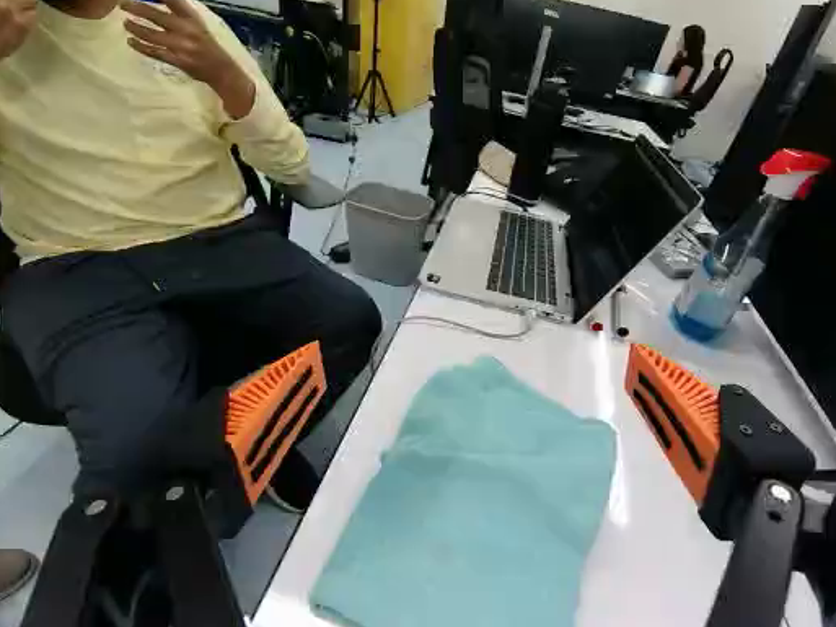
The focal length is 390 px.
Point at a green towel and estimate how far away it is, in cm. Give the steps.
Position in the image: (470, 512)
Edges: (377, 471), (581, 577)
Size in pixels = √((581 - 377)² + (577 - 471)²) = 230 px
Actual size ≈ 16.8 cm
Depth = focal length × actual size / size in pixels = 390 × 16.8 / 230 = 28.5 cm
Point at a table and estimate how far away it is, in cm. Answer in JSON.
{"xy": [659, 548], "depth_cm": 31.6}
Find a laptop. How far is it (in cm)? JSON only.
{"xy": [522, 258], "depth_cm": 63.8}
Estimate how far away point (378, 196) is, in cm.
175.6
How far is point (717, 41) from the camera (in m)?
3.760
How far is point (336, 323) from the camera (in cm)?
70.6
